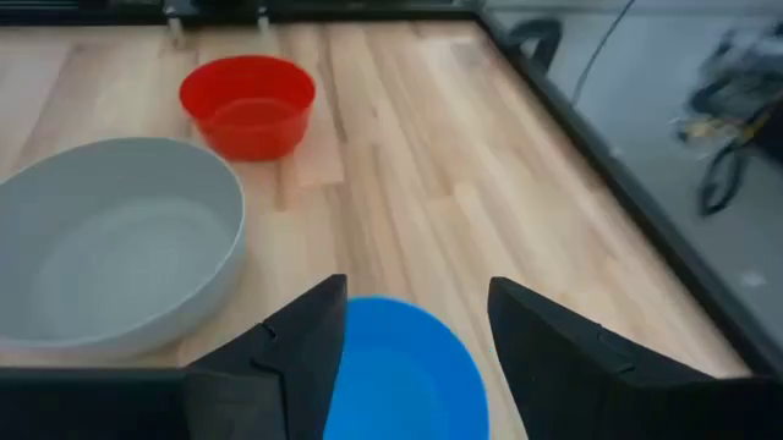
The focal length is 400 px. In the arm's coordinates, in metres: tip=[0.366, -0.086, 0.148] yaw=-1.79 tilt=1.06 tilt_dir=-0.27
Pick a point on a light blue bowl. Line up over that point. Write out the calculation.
Light blue bowl: at (404, 379)
Going straight down, the gripper lands at: (382, 431)
Gap right in the image ≈ 0.014 m
Gap up in the image ≈ 0.030 m
Image right, in the arm's axes = (cos(yaw), sin(yaw)) = (cos(-1.79), sin(-1.79)) = (-0.217, -0.976)
Image up, in the arm's axes = (-sin(yaw), cos(yaw)) = (0.976, -0.217)
Move = gap right × image right + gap up × image up = 0.014 × (-0.217, -0.976) + 0.030 × (0.976, -0.217) = (0.026, -0.020) m
Goal = tip + move = (0.366, -0.086) + (0.026, -0.020) = (0.392, -0.106) m
Distance to move = √(0.026² + (-0.020)²) = 0.033 m
Lined up before the move (within 0.02 m)? 0.033 ≥ 0.02, so no
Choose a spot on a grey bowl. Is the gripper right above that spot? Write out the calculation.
Grey bowl: at (110, 245)
Going straight down, the gripper lands at: (382, 431)
Gap right in the image ≈ -0.201 m
Gap up in the image ≈ 0.117 m
Image right, in the arm's axes = (cos(yaw), sin(yaw)) = (cos(-1.79), sin(-1.79)) = (-0.217, -0.976)
Image up, in the arm's axes = (-sin(yaw), cos(yaw)) = (0.976, -0.217)
Move = gap right × image right + gap up × image up = -0.201 × (-0.217, -0.976) + 0.117 × (0.976, -0.217) = (0.158, 0.171) m
Goal = tip + move = (0.366, -0.086) + (0.158, 0.171) = (0.524, 0.085) m
Distance to move = √(0.158² + 0.171²) = 0.233 m
Lined up (within 0.02 m)? 0.233 ≥ 0.02, so no
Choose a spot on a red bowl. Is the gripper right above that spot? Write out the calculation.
Red bowl: at (246, 104)
Going straight down, the gripper lands at: (382, 431)
Gap right in the image ≈ -0.145 m
Gap up in the image ≈ 0.303 m
Image right, in the arm's axes = (cos(yaw), sin(yaw)) = (cos(-1.79), sin(-1.79)) = (-0.217, -0.976)
Image up, in the arm's axes = (-sin(yaw), cos(yaw)) = (0.976, -0.217)
Move = gap right × image right + gap up × image up = -0.145 × (-0.217, -0.976) + 0.303 × (0.976, -0.217) = (0.327, 0.076) m
Goal = tip + move = (0.366, -0.086) + (0.327, 0.076) = (0.693, -0.010) m
Distance to move = √(0.327² + 0.076²) = 0.336 m
Lined up (within 0.02 m)? 0.336 ≥ 0.02, so no
